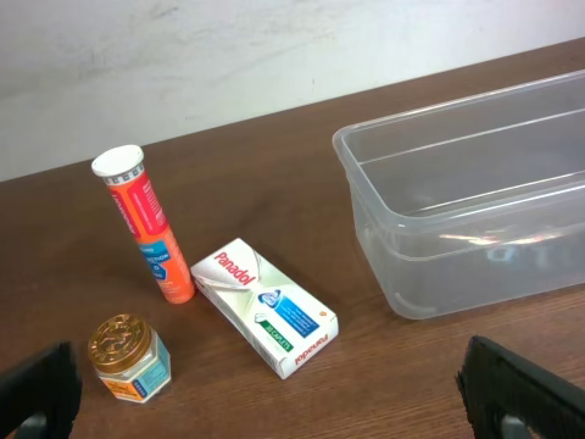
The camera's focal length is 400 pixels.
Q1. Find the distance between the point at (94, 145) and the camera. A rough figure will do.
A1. The point at (94, 145) sits about 60 cm away.

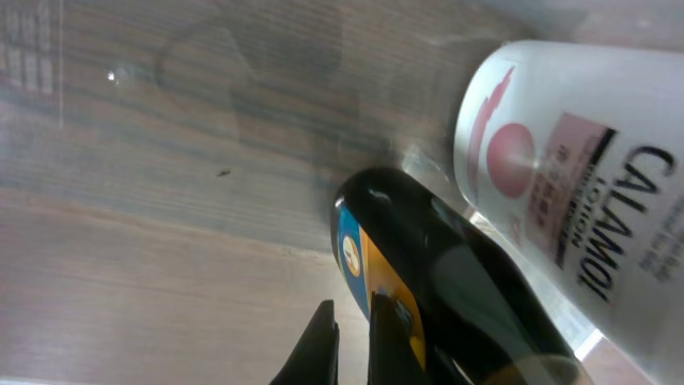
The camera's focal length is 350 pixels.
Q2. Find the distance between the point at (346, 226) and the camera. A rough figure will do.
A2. The point at (346, 226) sits about 13 cm away.

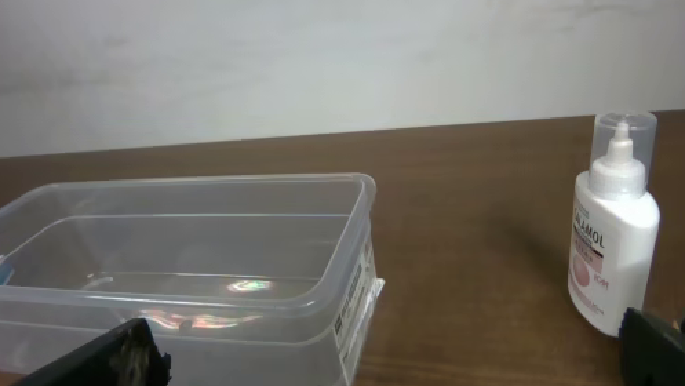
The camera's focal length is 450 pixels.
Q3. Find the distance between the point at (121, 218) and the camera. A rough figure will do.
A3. The point at (121, 218) sits about 39 cm away.

